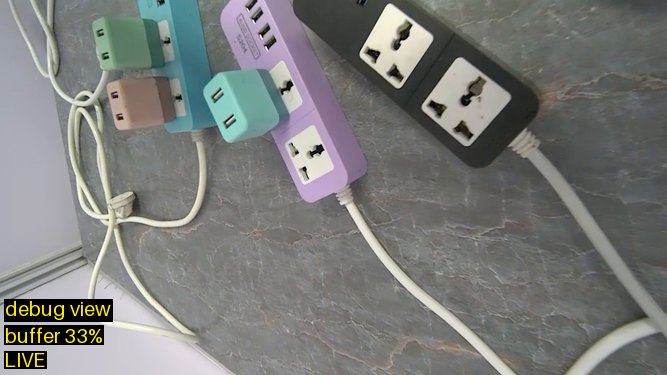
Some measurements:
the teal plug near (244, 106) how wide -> 48 mm
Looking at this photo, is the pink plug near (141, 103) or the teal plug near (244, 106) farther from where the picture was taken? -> the pink plug
